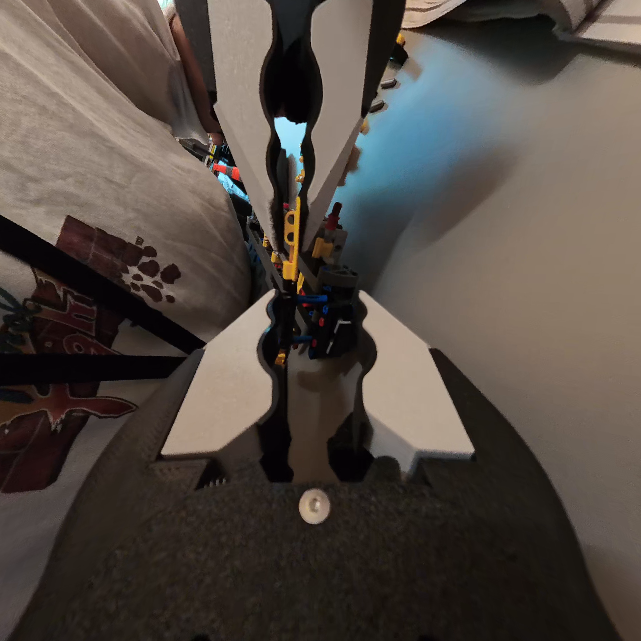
(1) Is it the point at [458, 254] or the point at [157, 380] that's farther from the camera?
Solution: the point at [157, 380]
(2) How far from the camera would you say the point at [192, 46] is? Answer in cm.
Solution: 10.4 cm
(3) is the point at [537, 348] more distant from the lens than the point at [422, 101]
Return a boolean.
Solution: false
